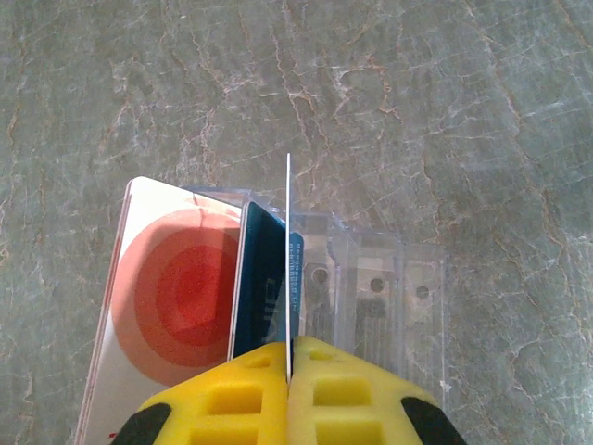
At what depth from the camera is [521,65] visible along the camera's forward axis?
21.1 centimetres

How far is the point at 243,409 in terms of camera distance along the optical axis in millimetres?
71

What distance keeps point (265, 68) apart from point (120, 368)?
8.05 inches

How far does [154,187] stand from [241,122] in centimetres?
14.1

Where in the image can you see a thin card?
[288,232]

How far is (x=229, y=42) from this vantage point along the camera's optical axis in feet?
0.82

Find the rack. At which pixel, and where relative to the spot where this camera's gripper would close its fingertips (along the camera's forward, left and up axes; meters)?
(389, 297), offset (0.094, -0.049, -0.003)

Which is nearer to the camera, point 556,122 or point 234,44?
point 556,122

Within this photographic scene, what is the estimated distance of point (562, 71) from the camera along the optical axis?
20.6 centimetres

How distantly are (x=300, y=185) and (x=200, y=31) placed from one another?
5.49 inches

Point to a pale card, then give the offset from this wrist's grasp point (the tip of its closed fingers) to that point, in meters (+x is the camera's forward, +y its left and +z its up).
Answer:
[176,301], offset (0.008, 0.034, 0.013)

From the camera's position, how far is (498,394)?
17.0 cm

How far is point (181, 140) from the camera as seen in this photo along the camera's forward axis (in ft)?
0.77

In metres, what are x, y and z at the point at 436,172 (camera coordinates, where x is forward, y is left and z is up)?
(0.202, -0.081, 0.028)

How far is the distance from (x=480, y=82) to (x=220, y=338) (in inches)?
8.08

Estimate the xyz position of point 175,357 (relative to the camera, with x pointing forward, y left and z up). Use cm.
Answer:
(10.0, 3.2, -3.7)

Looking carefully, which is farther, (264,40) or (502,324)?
(264,40)

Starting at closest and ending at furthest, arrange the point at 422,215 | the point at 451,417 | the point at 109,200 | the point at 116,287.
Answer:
1. the point at 116,287
2. the point at 451,417
3. the point at 422,215
4. the point at 109,200

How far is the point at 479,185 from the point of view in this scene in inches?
7.76

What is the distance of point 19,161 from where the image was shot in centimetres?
25.2
